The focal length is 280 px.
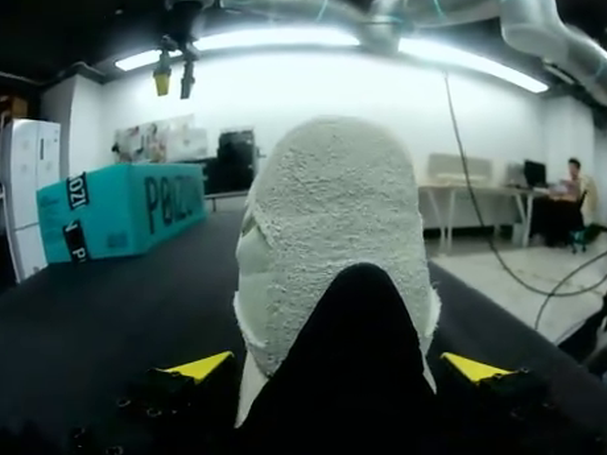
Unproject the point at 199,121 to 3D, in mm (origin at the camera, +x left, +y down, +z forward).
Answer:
(1230, -1241, 2950)

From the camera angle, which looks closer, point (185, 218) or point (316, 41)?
point (185, 218)

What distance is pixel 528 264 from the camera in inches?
87.65

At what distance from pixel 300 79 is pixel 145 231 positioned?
9.998 ft

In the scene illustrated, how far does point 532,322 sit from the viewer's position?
1245mm

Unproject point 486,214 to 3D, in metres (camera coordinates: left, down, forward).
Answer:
(-2.483, -0.234, 3.235)

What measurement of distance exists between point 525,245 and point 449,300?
12.519 feet

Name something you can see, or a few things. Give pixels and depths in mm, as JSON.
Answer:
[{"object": "shoebox", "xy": [128, 207], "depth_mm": 397}]

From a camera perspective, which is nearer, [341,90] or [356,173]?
[356,173]

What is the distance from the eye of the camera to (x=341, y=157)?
0.085 m

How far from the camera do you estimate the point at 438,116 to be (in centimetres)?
310.4

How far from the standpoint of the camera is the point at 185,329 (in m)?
0.192

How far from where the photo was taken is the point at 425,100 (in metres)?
3.060

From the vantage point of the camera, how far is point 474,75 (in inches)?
117.97

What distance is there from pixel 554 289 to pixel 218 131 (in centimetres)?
373.6

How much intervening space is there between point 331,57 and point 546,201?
3594 millimetres

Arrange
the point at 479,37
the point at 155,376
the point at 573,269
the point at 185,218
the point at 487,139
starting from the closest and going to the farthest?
1. the point at 155,376
2. the point at 185,218
3. the point at 573,269
4. the point at 479,37
5. the point at 487,139

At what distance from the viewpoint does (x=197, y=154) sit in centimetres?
282.2
